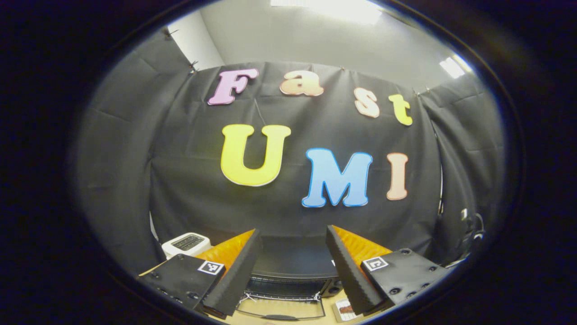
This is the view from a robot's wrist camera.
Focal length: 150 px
Operator: What depth would a depth sensor at the camera report for the surface at (355, 225)? Use inches.
Robot: About 25.3 inches.
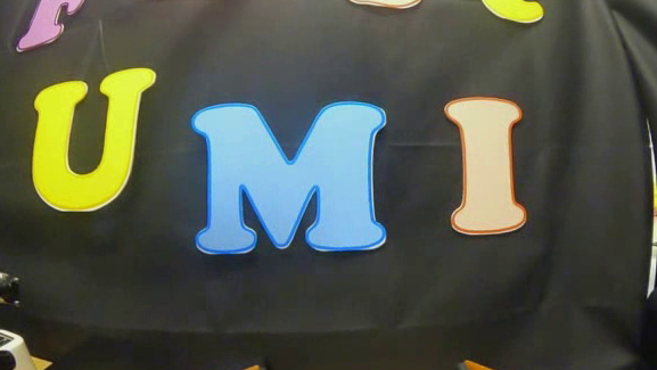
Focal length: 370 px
Operator: What depth would a depth sensor at the camera report for the surface at (509, 183)? Use inches.
Robot: About 23.4 inches.
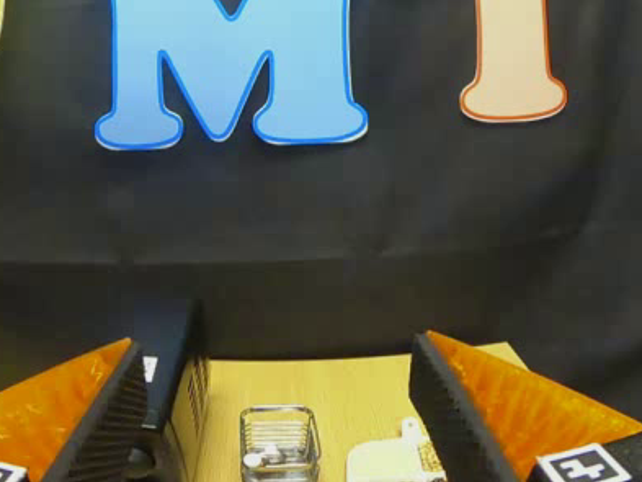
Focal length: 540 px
Operator: What depth would a depth sensor at the camera report for the surface at (440, 89)? Use inches.
Robot: About 22.6 inches.
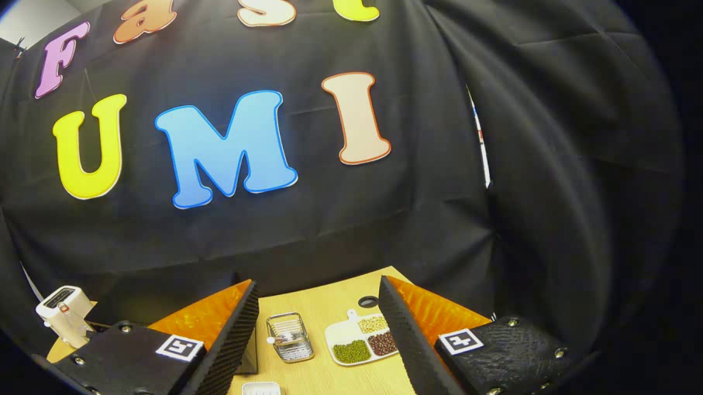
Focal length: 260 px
Operator: What depth would a depth sensor at the camera report for the surface at (313, 0)? Use inches.
Robot: About 20.4 inches.
